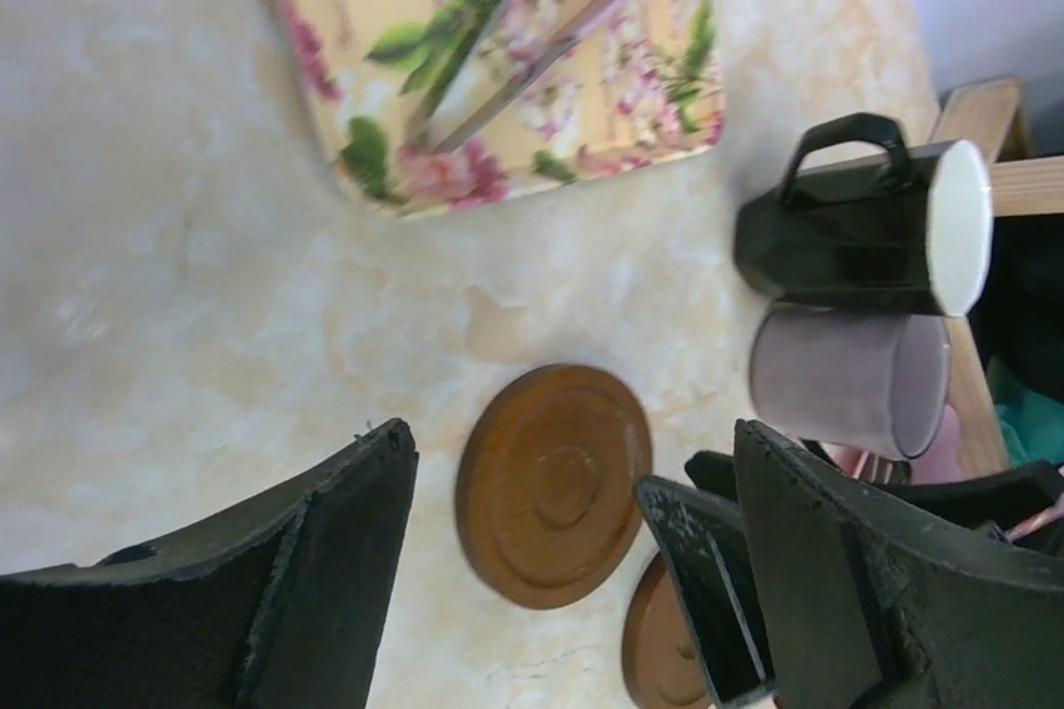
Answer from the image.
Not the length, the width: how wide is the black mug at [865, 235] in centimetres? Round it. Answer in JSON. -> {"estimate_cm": 12}
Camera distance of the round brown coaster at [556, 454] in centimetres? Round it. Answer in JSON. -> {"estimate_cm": 28}
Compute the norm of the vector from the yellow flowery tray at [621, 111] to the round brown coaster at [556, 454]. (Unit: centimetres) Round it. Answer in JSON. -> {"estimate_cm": 16}
